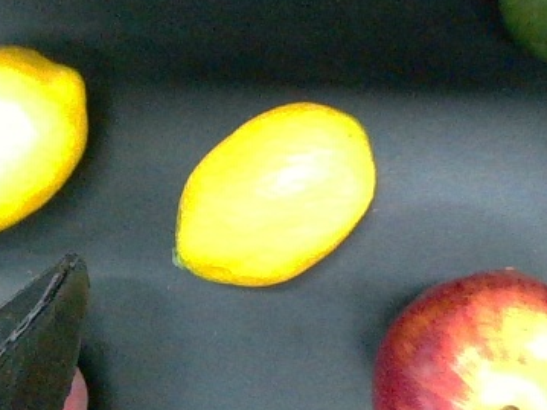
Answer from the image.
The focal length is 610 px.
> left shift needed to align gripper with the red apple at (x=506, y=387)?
no
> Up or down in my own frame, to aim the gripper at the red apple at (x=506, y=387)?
Down.
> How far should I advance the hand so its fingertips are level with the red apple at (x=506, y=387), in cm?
3.7cm forward.
